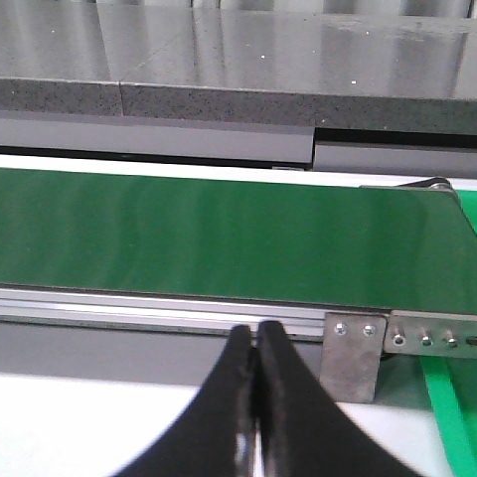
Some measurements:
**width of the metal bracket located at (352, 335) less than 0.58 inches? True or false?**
false

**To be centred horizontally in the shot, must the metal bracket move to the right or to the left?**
left

